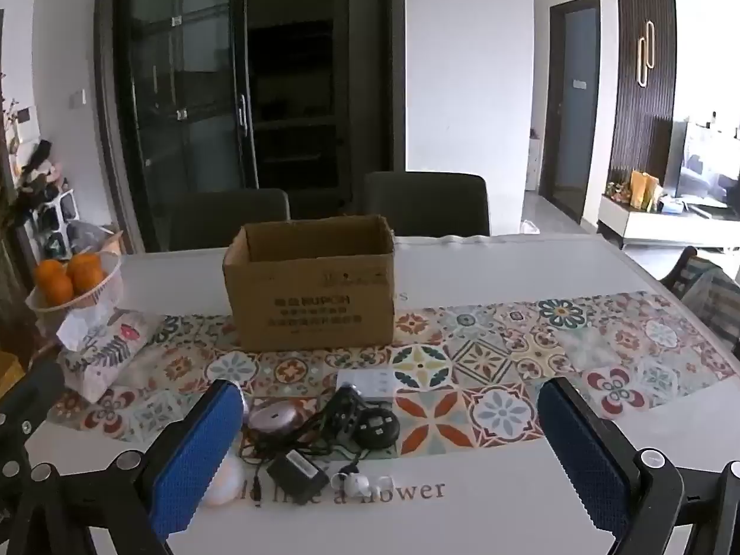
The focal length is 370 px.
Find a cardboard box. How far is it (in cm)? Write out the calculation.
Location: (302, 283)
Edge pixels: (226, 288), (393, 279)
Apparent size = sqrt((393 - 226)^2 + (288 - 279)^2) = 167 px
True size: about 22.9 cm
Depth = focal length * true size / apparent size = 370 * 22.9 / 167 = 50.7 cm
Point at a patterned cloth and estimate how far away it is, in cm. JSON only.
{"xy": [470, 368], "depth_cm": 49.8}
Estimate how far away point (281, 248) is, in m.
0.599
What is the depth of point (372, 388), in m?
0.448
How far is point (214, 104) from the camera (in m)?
1.494
